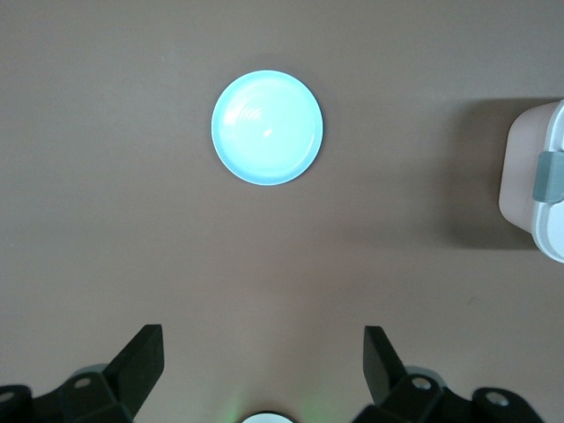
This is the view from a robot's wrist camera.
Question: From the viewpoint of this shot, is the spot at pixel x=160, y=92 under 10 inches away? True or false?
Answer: false

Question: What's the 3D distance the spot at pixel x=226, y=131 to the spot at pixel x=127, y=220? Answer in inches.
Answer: 10

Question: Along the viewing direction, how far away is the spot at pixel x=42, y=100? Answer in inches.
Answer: 23

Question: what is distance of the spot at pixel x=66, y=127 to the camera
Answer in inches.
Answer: 23

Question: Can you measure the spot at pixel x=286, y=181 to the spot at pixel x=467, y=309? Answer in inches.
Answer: 16

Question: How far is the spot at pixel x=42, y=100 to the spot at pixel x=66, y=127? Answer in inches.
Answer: 2

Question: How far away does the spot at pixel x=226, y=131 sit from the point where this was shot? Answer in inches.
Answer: 23

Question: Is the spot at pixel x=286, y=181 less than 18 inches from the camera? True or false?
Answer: false

